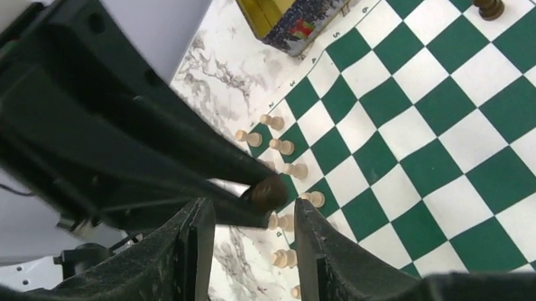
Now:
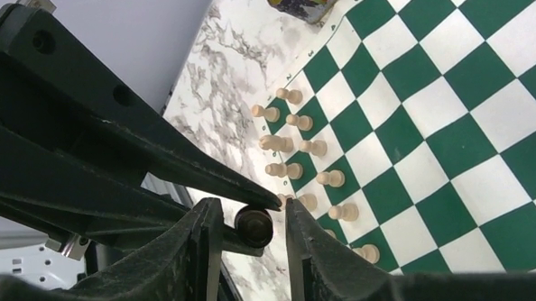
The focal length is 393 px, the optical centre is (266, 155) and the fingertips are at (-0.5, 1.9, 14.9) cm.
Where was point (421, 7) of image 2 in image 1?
[393, 45]
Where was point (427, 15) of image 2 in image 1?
[398, 52]
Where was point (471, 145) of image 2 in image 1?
[440, 167]
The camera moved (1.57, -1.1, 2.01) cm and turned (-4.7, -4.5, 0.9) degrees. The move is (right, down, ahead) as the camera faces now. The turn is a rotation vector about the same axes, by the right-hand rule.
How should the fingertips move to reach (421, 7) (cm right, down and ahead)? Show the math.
In image 1: (393, 45)
Lens distortion: small, but the point shifts too little to triangulate reliably
Depth by eye ≈ 32.0 cm
Right of the camera ≈ 12.8 cm
Down from the camera ≈ -12.2 cm
From the fingertips = (right, down, depth) − fingertips = (12.8, -12.2, 32.0) − (-0.5, 1.9, 14.9) = (13.3, -14.1, 17.1) cm
Is that point where the fingertips would close? no
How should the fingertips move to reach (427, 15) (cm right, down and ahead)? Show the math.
In image 1: (398, 52)
Lens distortion: small
Without the rotation = (398, 52) rotated by (4.7, 4.5, -0.9) degrees = (435, 10)
Disparity in x = 435 − 427 = 8 px, too small to triangulate
Depth by eye ≈ 31.6 cm
Right of the camera ≈ 13.1 cm
Down from the camera ≈ -11.4 cm
From the fingertips = (right, down, depth) − fingertips = (13.1, -11.4, 31.6) − (-0.5, 1.9, 14.9) = (13.6, -13.3, 16.7) cm
Is that point where the fingertips would close? no
